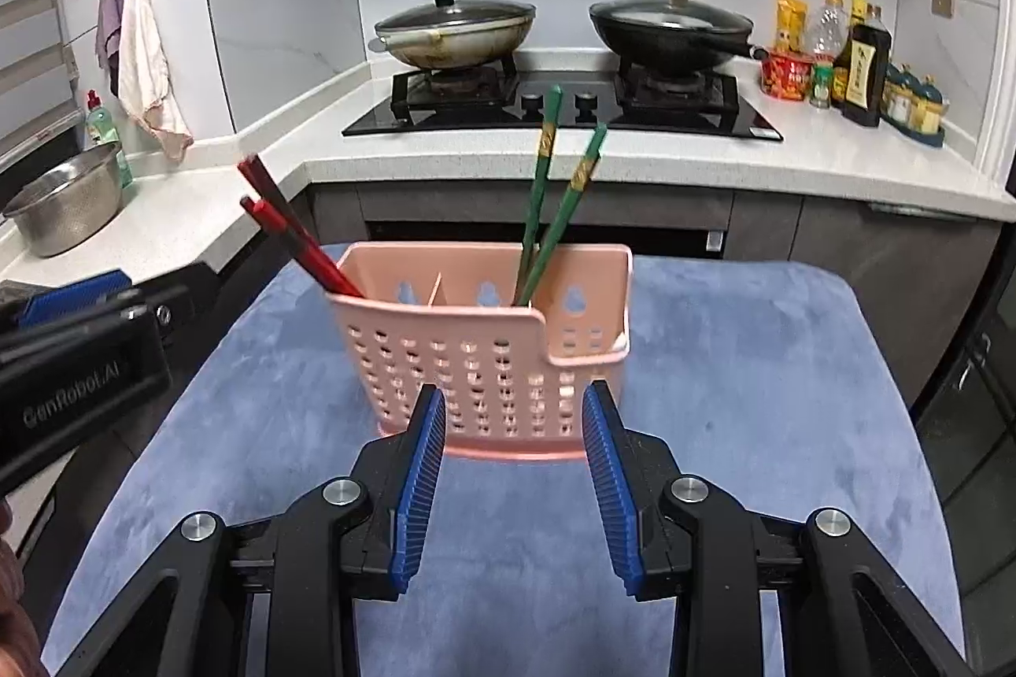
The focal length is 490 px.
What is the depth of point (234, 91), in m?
0.700
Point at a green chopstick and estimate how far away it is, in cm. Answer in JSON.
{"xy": [586, 163], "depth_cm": 26.6}
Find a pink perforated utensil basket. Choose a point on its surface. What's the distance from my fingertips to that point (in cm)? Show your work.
Where the fingertips would meet: at (516, 414), depth: about 12.9 cm
Pink perforated utensil basket: at (511, 373), depth: about 29.1 cm
Forward = object depth - fingertip depth = 29.1 - 12.9 = 16.2 cm
Right of the fingertips: about -0.2 cm
Down from the fingertips: about 2.0 cm
Total distance = sqrt(forward^2 + right^2 + down^2) = sqrt(16.2^2 + (-0.2)^2 + 2.0^2) = 16.3 cm
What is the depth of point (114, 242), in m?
0.559
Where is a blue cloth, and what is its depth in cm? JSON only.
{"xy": [516, 657], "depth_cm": 22.6}
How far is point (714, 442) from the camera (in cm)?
33.9
